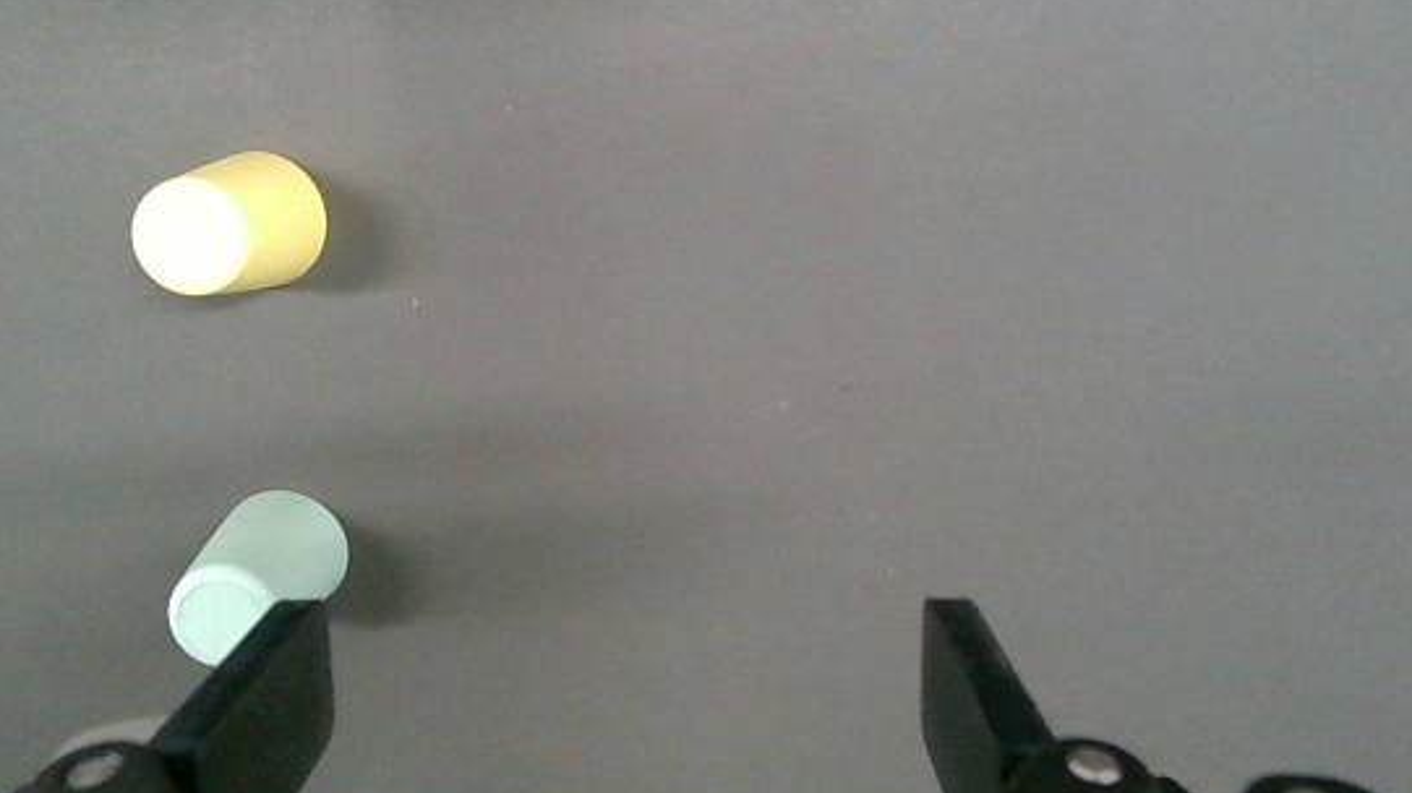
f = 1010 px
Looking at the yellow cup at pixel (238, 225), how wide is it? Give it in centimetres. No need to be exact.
approx. 7 cm
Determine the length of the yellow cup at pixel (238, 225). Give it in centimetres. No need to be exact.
approx. 10 cm
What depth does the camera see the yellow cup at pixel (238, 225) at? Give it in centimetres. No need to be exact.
approx. 48 cm
